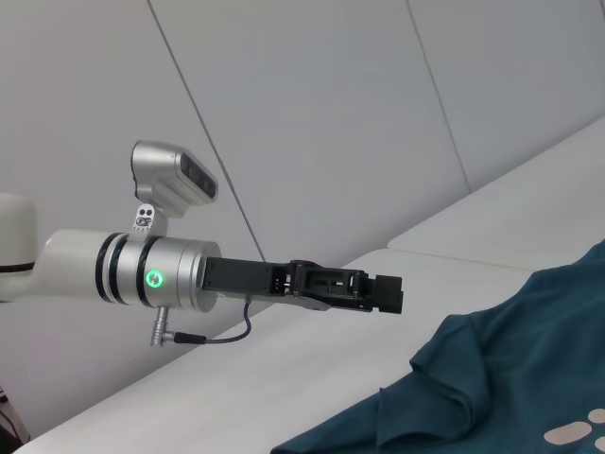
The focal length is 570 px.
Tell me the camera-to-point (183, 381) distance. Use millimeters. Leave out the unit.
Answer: 719
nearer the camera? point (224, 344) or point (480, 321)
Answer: point (480, 321)
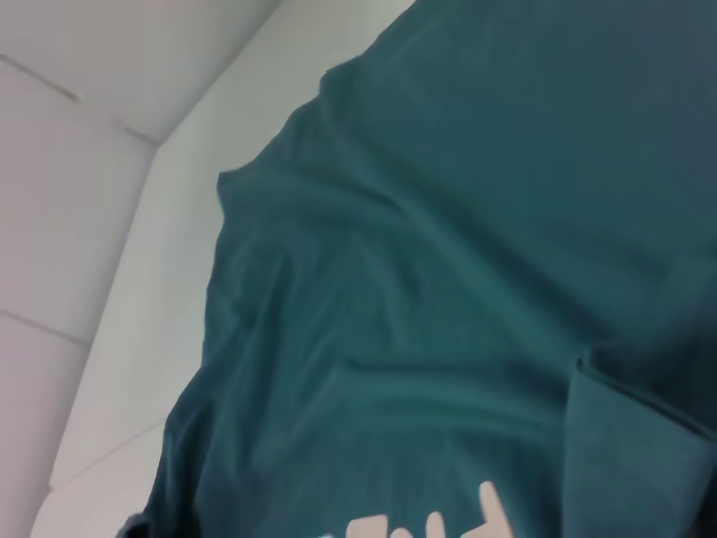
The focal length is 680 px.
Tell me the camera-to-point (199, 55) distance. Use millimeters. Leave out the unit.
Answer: 985
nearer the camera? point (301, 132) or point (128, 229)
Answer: point (301, 132)
